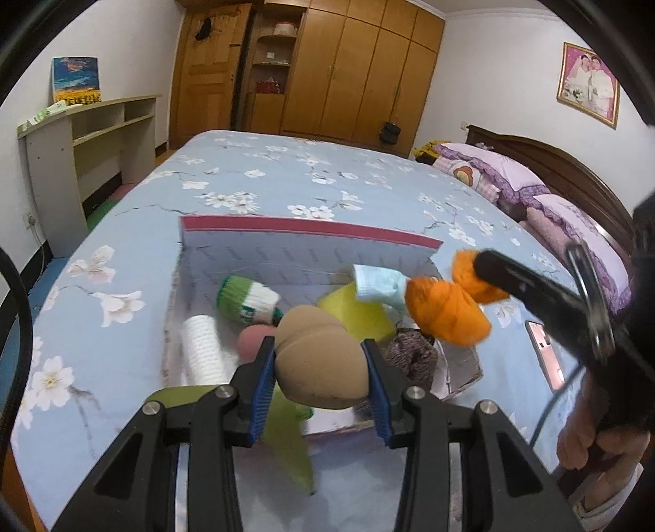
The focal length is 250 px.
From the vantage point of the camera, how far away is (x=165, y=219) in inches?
13.97

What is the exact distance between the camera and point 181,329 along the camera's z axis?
0.187 m

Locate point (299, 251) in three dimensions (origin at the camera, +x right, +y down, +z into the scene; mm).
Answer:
(-18, -28, 249)

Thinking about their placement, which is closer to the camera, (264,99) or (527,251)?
(527,251)

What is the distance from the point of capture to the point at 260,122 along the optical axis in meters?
2.349

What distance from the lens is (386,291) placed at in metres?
0.208

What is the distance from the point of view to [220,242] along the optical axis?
21.7 centimetres

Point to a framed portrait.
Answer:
[589, 83]

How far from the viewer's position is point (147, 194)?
422 millimetres

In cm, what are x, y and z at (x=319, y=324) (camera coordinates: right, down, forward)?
(0.1, 1.9, 10.6)

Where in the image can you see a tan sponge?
(315,361)

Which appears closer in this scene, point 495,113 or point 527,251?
point 527,251

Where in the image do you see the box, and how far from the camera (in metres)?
[310, 229], 0.229 metres

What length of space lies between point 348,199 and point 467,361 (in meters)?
0.443

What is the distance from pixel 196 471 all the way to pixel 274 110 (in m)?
2.955

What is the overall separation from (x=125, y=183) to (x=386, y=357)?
2360mm

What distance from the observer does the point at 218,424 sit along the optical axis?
0.204ft

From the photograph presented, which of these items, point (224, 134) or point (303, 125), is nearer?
point (224, 134)

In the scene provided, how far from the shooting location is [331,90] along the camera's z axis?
2103 mm

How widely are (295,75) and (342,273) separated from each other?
8.781ft

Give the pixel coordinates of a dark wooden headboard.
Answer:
(572, 172)
